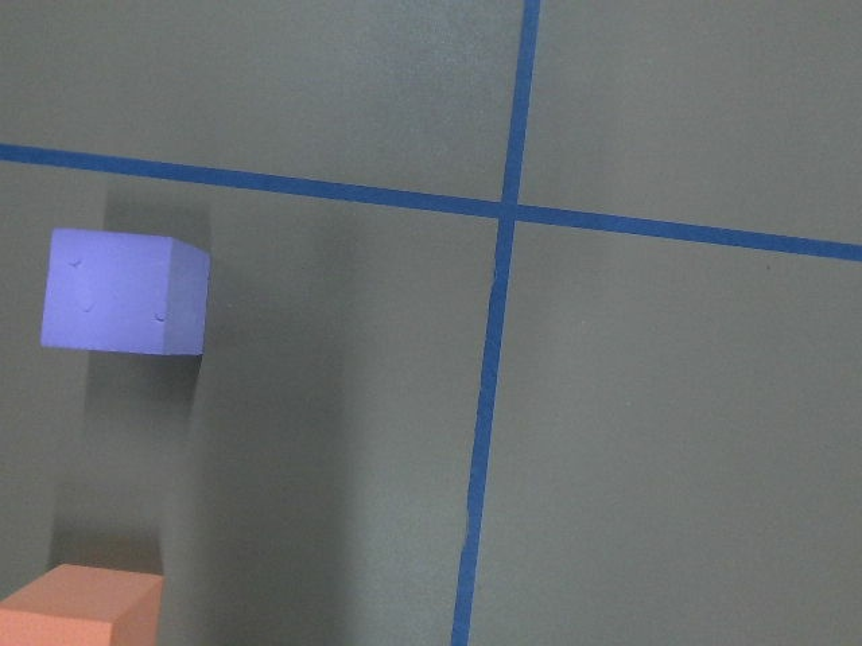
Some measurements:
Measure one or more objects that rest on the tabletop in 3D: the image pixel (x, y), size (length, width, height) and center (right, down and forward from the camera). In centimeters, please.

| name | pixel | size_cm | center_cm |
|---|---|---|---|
| purple cube | [107, 291] | [6.4, 6.0, 6.3] | [-16.1, -1.5, 34.1] |

